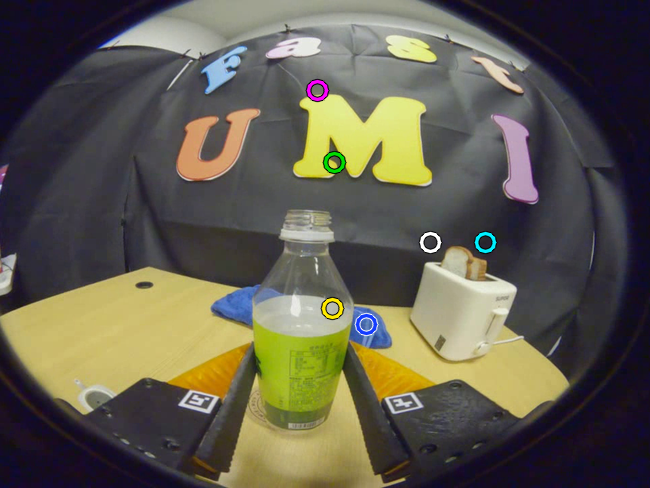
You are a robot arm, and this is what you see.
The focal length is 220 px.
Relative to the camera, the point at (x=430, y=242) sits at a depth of 507 millimeters.
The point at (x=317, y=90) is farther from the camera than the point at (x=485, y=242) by 93 millimeters.
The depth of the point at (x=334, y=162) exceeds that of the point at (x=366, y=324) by 163 millimeters.
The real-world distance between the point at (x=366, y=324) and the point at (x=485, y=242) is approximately 404 millimeters.
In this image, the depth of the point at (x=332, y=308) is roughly 110 millimeters.
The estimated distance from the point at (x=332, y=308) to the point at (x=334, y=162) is 536 millimeters.
